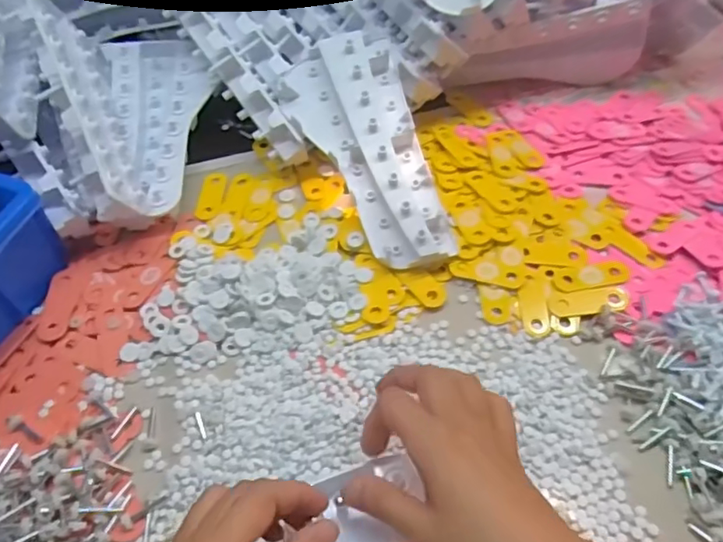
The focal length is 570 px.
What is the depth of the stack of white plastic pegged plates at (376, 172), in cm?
50.8
